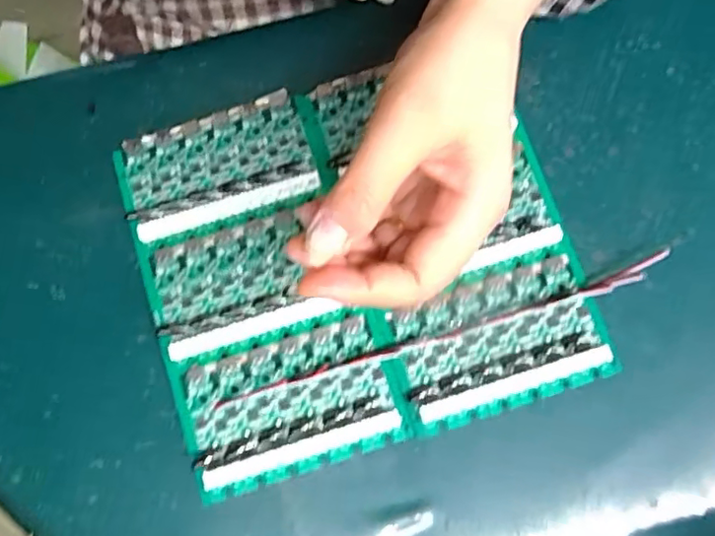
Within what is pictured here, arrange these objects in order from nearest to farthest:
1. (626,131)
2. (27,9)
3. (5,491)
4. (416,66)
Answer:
(416,66) → (5,491) → (626,131) → (27,9)

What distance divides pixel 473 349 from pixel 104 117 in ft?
0.76

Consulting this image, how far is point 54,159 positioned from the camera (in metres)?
0.31

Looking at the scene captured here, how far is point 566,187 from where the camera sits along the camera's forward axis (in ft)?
1.01

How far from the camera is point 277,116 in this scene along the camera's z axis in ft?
1.02

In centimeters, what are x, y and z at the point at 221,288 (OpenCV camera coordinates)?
(-6.9, 1.0, 29.2)

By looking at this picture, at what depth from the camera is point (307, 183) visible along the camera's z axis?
29.9 centimetres

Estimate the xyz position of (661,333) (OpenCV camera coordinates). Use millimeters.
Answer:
(153, 33, 297)

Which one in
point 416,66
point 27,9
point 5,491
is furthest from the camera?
point 27,9

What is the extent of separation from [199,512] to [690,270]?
0.27 meters

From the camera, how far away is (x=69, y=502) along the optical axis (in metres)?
0.28

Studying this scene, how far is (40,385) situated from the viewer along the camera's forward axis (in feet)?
0.94

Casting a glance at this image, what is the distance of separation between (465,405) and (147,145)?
213mm

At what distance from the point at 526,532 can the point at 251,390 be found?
147 millimetres

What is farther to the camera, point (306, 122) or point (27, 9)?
point (27, 9)

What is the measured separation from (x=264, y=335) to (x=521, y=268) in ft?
0.44

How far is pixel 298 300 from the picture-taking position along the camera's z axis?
0.952 ft

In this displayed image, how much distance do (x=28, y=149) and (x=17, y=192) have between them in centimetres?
2.5

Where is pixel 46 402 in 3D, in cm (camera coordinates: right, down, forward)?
(-15.5, 6.7, 28.4)

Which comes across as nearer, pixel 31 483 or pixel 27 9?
pixel 31 483

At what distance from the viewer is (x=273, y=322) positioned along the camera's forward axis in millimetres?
289

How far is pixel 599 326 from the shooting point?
0.959 feet

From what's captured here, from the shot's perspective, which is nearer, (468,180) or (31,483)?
(468,180)
